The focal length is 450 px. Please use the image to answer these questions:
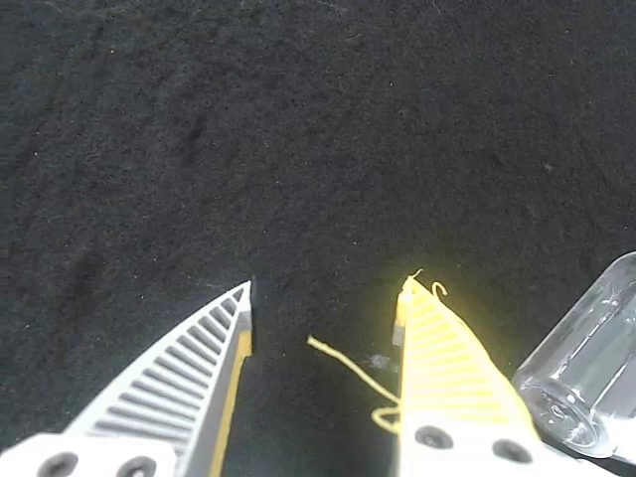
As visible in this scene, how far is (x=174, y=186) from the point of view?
19.2 cm

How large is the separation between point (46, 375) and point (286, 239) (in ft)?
0.34

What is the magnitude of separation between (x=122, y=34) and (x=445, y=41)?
0.16 metres

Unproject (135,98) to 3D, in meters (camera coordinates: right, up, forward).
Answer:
(-0.075, 0.058, 0.200)

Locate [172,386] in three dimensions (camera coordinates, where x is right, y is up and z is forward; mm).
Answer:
(-26, -30, 89)

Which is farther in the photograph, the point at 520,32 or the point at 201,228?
the point at 520,32

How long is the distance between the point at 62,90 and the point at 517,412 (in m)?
0.20

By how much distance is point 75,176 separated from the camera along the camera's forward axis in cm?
18.5

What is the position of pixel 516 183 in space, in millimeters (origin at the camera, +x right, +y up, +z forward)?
(103, 24, 222)

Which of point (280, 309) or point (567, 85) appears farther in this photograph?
point (567, 85)

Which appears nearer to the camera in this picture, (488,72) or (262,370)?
(262,370)

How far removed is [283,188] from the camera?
0.20 m

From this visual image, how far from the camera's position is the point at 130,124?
196 mm

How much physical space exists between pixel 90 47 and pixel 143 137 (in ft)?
0.16

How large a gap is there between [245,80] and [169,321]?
0.374ft

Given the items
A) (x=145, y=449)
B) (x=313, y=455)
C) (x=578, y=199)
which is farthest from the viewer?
(x=578, y=199)

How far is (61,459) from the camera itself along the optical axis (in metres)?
0.07

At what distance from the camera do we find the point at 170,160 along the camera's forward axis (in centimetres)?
19.4

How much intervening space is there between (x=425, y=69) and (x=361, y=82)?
3.7cm

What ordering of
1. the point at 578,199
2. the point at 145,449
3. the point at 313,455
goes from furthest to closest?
the point at 578,199, the point at 313,455, the point at 145,449

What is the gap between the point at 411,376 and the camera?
0.322ft

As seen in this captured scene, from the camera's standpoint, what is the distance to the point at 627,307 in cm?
18.5

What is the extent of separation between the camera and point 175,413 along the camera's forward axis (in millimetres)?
82
